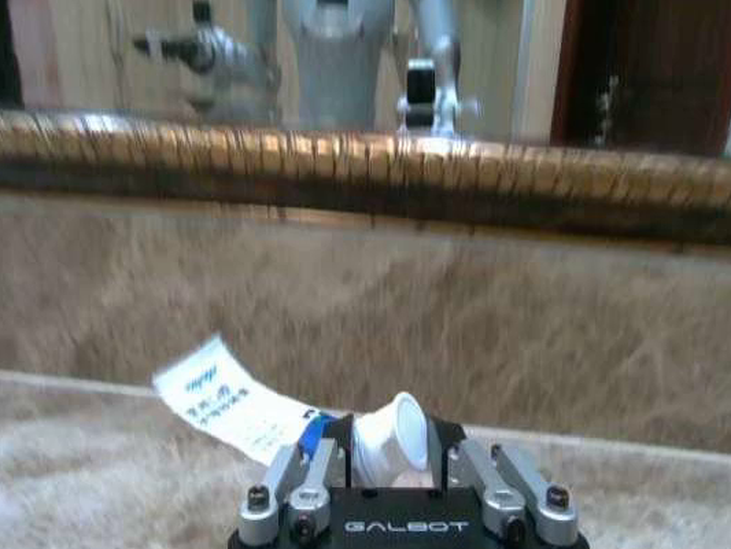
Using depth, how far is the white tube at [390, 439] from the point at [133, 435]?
9.9 inches

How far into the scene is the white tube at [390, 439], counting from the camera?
7.7 inches

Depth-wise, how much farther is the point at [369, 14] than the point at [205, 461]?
28.7 inches

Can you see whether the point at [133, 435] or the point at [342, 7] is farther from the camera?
The point at [342, 7]

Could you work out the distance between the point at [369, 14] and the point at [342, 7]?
2.8 inches

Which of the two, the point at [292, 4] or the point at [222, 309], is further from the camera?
The point at [292, 4]

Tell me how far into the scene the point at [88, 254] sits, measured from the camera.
14.9 inches

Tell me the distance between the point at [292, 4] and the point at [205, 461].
37.5 inches

